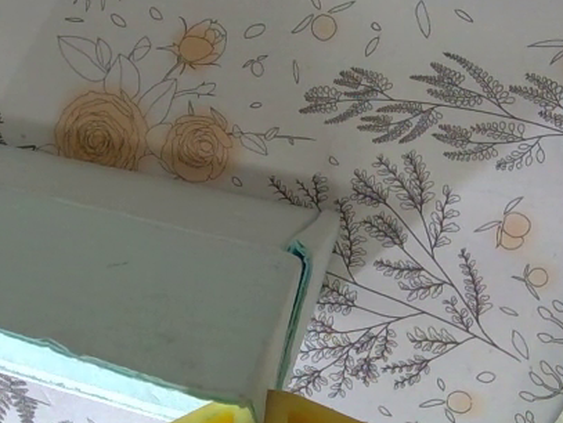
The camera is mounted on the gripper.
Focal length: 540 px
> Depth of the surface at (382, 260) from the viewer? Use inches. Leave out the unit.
8.1
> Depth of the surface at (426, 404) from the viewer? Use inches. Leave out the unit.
8.2
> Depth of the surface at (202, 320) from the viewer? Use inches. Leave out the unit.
3.4
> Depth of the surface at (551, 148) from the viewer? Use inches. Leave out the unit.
7.6
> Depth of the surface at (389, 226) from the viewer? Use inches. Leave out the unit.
8.0
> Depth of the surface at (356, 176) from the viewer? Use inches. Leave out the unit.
8.0
